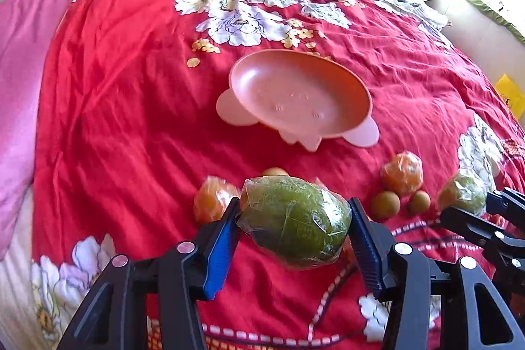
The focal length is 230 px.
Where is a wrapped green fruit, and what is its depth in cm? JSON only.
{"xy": [293, 217], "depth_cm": 9.0}
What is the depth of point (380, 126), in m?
0.252
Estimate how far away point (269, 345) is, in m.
0.118
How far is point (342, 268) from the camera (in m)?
0.170
